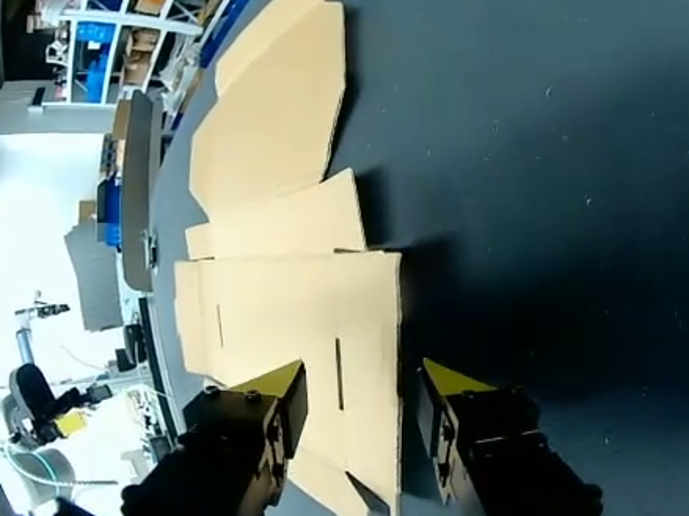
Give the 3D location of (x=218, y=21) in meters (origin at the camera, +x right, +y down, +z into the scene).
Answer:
(-0.930, -1.672, 1.792)

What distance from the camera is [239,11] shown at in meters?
1.645

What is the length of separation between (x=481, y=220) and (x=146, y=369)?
143.6cm

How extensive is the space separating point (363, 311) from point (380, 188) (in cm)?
5.7

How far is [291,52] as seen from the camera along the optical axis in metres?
0.204

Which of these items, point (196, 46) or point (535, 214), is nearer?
point (535, 214)

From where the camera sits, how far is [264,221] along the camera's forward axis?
0.230m

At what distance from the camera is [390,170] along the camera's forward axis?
14.6cm

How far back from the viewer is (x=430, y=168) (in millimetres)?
130

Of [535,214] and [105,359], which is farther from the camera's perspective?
[105,359]

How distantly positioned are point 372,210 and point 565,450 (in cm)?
13.5

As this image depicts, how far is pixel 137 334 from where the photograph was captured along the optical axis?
117.5 centimetres

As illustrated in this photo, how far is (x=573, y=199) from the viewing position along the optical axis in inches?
3.44

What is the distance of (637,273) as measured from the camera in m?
0.071

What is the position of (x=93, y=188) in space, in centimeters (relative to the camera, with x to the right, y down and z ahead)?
(-259.1, -67.6, 262.0)

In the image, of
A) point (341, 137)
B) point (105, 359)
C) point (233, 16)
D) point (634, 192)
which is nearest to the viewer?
point (634, 192)

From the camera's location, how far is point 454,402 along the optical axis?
0.076 m

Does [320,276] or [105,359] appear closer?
[320,276]

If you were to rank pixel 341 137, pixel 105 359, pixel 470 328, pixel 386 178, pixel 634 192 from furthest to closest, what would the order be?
pixel 105 359
pixel 341 137
pixel 386 178
pixel 470 328
pixel 634 192

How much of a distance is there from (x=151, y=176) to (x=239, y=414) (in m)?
2.157

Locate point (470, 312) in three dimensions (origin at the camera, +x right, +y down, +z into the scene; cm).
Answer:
(4.8, 2.1, 11.9)

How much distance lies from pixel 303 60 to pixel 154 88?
12.174ft

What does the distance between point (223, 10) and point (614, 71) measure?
2.487 m
